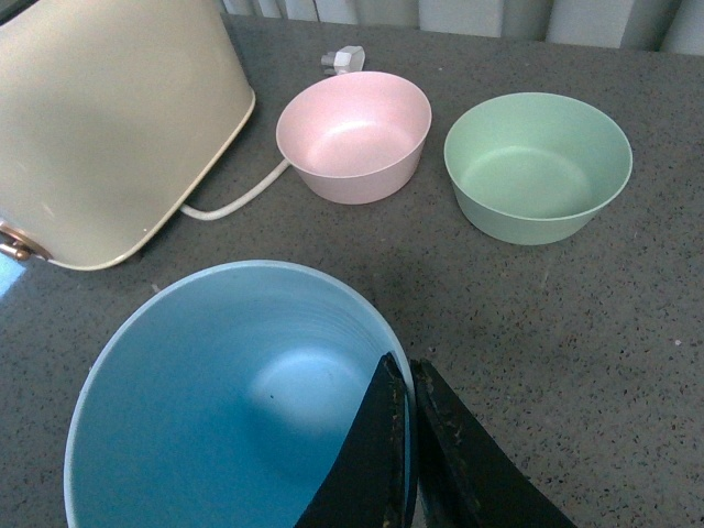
Prompt: What distance is the held cup at (221, 408) from the camera at?
Response: Roughly 14.3 centimeters.

Prompt: What distance is the green bowl at (539, 165) from the camera at?
Response: Roughly 33.1 centimeters.

Prompt: What distance is the pink bowl at (354, 134) from the camera at?
Response: Roughly 37.6 centimeters.

